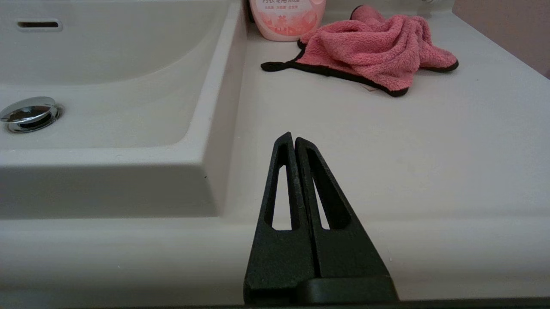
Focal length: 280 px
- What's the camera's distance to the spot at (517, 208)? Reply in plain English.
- Approximately 20.0 centimeters.
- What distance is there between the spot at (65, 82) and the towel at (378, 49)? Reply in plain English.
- Somewhere around 46.8 centimeters.
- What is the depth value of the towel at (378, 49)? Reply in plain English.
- Around 30.0 centimeters.
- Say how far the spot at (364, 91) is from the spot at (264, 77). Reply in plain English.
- I'd say 11.9 centimeters.
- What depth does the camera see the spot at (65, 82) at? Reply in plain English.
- Maybe 43.3 centimeters.
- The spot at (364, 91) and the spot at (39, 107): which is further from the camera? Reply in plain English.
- The spot at (39, 107) is deeper.
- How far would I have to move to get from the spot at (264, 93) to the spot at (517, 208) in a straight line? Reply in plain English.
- roughly 24.7 centimeters
